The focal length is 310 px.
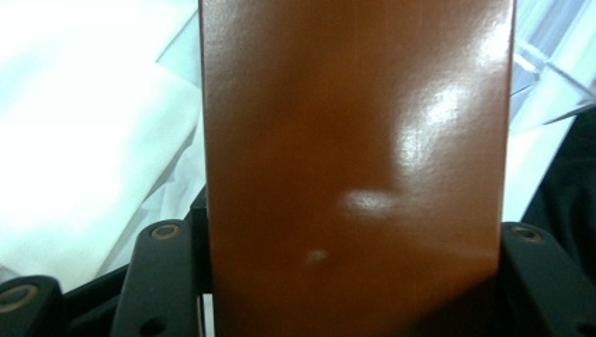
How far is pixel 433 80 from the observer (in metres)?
0.061

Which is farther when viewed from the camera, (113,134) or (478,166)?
(113,134)

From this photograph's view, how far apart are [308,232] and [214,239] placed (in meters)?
0.021

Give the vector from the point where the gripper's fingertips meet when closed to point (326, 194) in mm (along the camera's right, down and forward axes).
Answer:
(-4, -2, -49)

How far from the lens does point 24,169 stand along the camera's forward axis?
0.183 metres

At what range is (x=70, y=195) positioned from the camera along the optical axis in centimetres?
18.6

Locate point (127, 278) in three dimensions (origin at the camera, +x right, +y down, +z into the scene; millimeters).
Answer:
(-34, 22, 60)

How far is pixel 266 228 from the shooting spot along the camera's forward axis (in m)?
0.067

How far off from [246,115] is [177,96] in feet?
0.538

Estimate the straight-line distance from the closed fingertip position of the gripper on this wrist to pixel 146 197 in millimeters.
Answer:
130

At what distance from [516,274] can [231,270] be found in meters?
0.060

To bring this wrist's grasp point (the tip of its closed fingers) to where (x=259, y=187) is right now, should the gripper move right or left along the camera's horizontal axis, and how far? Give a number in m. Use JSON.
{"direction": "left", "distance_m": 0.018}

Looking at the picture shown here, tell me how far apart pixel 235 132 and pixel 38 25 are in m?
0.202

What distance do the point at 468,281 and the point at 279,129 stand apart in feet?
0.174

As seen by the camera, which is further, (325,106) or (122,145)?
(122,145)

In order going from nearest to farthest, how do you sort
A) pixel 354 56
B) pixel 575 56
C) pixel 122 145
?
pixel 354 56, pixel 122 145, pixel 575 56

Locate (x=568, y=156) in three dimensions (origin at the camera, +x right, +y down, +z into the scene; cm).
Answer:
(30.6, -1.4, 34.3)

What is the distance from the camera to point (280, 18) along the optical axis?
0.060m

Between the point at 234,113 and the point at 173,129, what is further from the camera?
the point at 173,129

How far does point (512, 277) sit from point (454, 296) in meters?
0.012

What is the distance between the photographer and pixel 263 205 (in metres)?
0.066

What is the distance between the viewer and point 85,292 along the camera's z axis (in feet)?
0.223

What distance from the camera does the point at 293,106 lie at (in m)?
0.063

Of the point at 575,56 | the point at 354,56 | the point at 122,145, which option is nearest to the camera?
the point at 354,56

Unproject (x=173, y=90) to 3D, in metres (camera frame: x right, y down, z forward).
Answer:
(-0.085, -0.053, 0.206)

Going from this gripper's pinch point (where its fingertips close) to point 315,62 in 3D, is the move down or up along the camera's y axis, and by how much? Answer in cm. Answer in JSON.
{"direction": "up", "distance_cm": 2.9}

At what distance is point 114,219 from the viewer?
0.187 m
